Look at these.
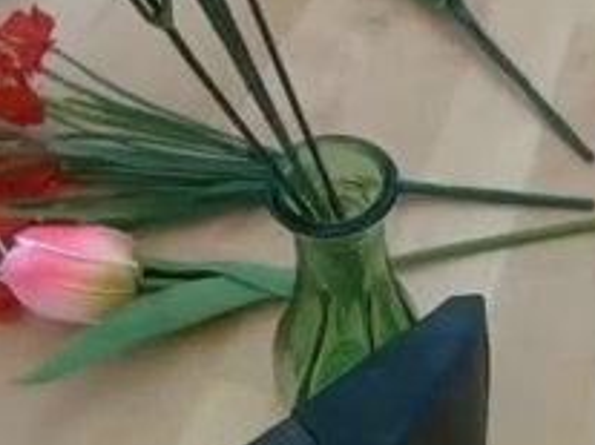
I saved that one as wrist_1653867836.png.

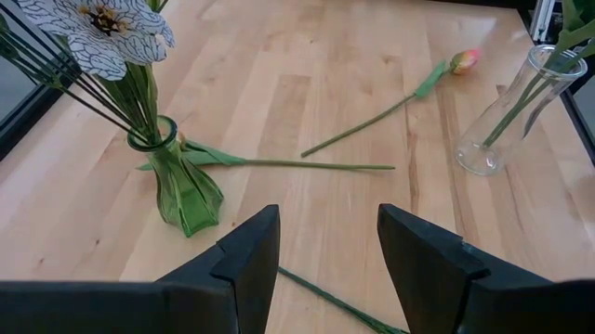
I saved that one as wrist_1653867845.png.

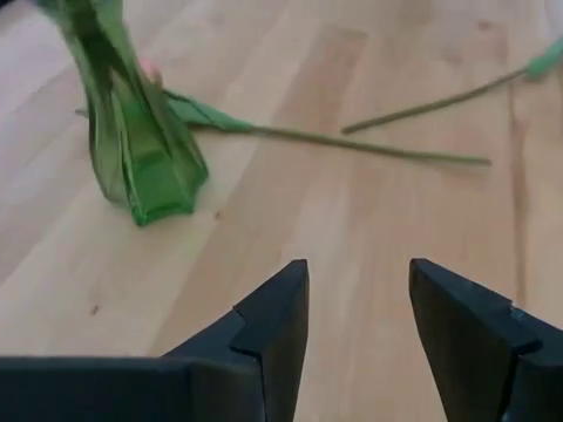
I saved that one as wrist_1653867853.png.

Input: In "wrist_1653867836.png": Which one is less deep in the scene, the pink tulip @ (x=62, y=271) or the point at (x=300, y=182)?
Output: The point at (x=300, y=182)
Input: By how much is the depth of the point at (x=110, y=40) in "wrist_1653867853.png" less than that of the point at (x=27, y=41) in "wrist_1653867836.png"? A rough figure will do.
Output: 282 mm
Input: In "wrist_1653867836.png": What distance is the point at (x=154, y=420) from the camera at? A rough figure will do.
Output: 367 mm
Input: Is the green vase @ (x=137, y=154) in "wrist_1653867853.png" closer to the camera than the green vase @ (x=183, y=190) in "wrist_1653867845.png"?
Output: Yes
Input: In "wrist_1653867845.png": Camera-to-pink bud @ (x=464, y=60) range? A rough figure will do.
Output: 460 mm
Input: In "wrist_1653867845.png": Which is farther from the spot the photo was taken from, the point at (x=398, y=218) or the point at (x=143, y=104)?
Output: The point at (x=143, y=104)
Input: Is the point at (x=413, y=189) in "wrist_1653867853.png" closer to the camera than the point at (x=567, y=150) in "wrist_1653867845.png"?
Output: Yes
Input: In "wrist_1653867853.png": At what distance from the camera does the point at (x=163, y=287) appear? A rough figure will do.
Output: 220 mm
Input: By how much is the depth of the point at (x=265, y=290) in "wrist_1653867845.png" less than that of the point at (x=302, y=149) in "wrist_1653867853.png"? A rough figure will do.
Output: 196 mm
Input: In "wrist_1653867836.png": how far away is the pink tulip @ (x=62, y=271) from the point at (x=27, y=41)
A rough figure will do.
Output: 126 mm
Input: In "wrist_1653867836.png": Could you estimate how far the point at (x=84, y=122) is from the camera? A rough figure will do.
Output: 442 mm
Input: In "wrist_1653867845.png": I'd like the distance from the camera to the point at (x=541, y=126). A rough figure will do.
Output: 418 mm
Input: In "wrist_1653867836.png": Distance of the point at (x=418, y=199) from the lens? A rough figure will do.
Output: 416 mm
